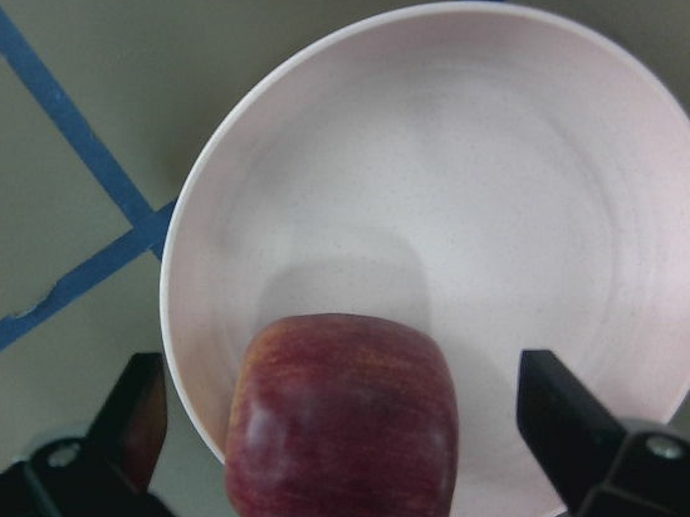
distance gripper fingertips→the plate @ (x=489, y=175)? The plate @ (x=489, y=175) sits 9.8 centimeters from the gripper's fingertips.
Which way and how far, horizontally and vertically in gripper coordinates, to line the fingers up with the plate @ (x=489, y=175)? The sideways and vertical offset from the gripper's axis to the plate @ (x=489, y=175) is 5.7 centimeters to the right and 4.3 centimeters up.
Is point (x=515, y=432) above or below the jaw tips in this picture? In the picture, point (x=515, y=432) is below the jaw tips.
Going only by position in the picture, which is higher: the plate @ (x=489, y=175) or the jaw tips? In the picture, the plate @ (x=489, y=175) appears higher than the jaw tips.
